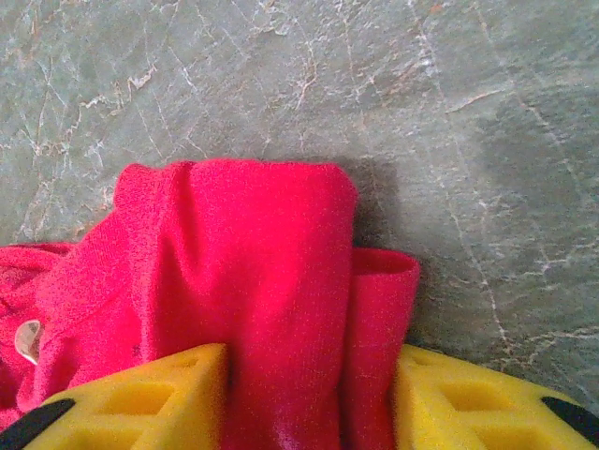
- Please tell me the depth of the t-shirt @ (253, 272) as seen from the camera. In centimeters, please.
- Its depth is about 8.0 centimeters.
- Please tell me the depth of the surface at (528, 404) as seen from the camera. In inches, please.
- Estimated at 2.4 inches.
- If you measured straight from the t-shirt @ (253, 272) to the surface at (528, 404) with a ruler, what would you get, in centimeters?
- ~5.6 centimeters
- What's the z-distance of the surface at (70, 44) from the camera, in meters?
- The depth is 0.145 meters.
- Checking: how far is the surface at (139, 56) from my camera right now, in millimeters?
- Its depth is about 124 millimeters.
